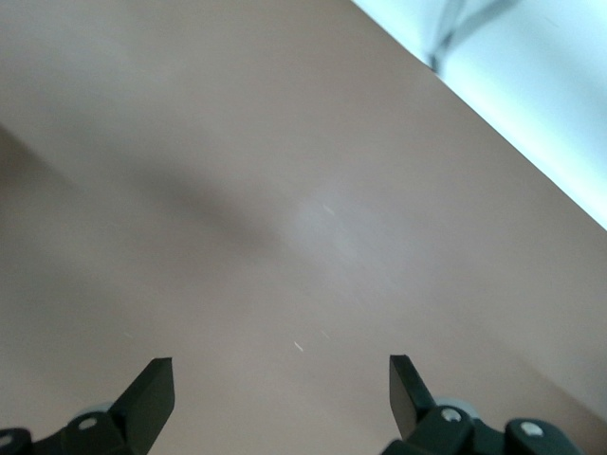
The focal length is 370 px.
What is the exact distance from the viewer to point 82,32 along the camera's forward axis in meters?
0.412

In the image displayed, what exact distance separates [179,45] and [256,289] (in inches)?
11.80

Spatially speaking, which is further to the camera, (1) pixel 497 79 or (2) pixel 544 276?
(2) pixel 544 276

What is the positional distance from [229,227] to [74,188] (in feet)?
0.601

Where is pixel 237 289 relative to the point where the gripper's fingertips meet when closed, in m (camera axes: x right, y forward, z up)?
(-0.071, 0.277, -0.013)

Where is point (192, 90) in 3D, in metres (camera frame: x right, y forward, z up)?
(-0.132, 0.425, 0.161)

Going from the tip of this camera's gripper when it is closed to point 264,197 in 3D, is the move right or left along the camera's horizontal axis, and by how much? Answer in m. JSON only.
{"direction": "left", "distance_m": 0.039}

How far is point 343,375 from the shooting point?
45.6 centimetres

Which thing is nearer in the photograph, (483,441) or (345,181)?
(483,441)

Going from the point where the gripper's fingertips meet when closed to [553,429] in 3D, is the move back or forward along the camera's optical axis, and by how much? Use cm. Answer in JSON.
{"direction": "back", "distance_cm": 6.9}

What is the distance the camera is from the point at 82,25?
412mm

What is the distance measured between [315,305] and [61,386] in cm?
31.4

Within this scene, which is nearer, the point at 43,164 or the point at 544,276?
the point at 43,164

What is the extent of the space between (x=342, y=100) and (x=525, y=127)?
0.230 metres

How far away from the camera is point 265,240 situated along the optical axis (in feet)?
1.446

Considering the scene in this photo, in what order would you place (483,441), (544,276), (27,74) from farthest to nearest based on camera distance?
(544,276)
(27,74)
(483,441)

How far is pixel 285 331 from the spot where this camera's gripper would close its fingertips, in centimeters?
29.2

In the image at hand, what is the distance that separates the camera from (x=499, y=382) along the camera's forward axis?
47.4 centimetres

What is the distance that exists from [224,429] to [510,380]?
37.2 centimetres

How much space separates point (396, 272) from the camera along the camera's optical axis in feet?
1.496

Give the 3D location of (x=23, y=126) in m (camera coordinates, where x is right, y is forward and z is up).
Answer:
(-0.320, 0.412, 0.116)

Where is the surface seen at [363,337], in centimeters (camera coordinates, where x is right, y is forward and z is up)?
(7.2, 45.6, -13.6)

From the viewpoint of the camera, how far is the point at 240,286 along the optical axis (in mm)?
441

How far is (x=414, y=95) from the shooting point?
1.464ft

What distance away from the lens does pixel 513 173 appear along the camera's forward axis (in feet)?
1.513

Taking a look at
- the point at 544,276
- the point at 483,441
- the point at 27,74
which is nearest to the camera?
the point at 483,441

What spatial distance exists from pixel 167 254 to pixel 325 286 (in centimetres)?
19.3
